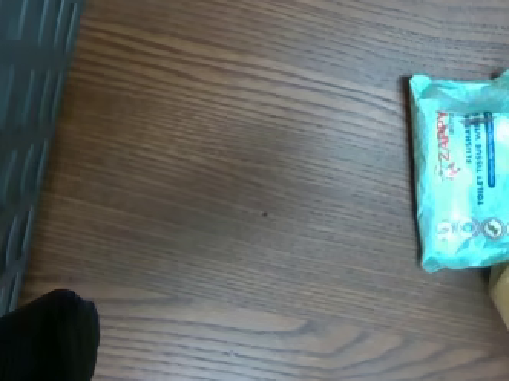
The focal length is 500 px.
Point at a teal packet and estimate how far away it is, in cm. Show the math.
Position in the image: (472, 113)
Endpoints: (471, 81), (482, 264)
Size in pixels = sqrt((482 - 471)^2 + (264 - 81)^2) = 183 px
Real size: about 11.8 cm
Depth = focal length * real size / size in pixels = 500 * 11.8 / 183 = 32.2 cm
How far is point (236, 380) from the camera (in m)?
0.331
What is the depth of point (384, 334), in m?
0.340
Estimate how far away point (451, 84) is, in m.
0.318
